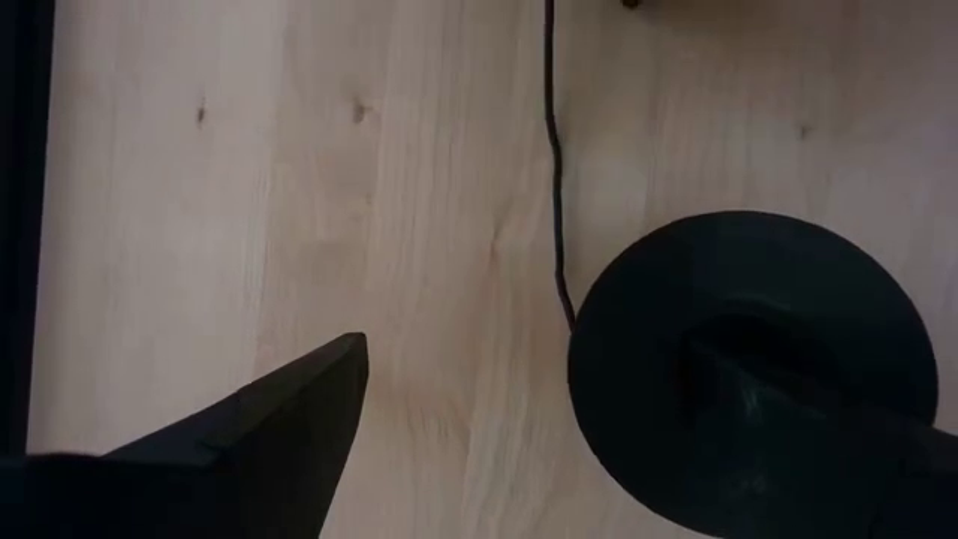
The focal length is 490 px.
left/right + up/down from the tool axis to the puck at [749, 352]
Right 4.3cm, then up 0.8cm.
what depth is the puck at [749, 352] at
9.5cm.
